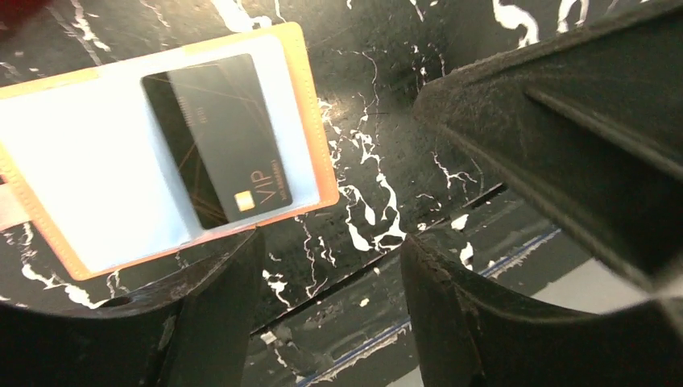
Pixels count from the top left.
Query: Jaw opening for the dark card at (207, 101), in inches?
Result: The dark card at (207, 101): about 2.1 inches.
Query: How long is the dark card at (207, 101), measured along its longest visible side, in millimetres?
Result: around 85 millimetres
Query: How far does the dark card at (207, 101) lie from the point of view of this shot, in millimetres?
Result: The camera is 180 millimetres from the dark card at (207, 101).
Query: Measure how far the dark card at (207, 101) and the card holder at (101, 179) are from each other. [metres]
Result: That's roughly 0.069 metres.
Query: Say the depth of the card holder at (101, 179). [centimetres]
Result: That's 17.9 centimetres.
